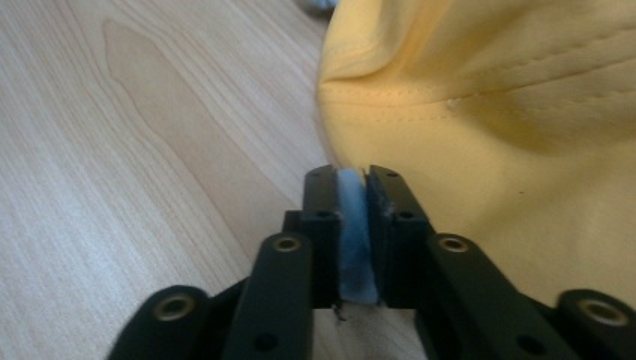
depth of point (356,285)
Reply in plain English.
The camera is separated from point (356,285) by 88 millimeters.
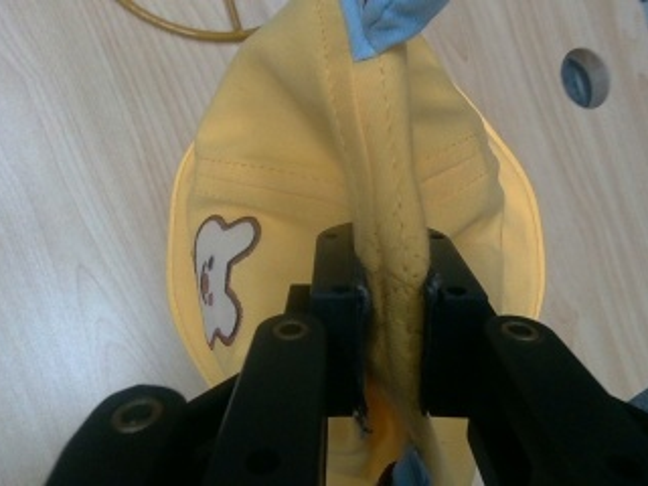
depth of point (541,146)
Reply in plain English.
The camera is separated from point (541,146) by 330 millimeters.
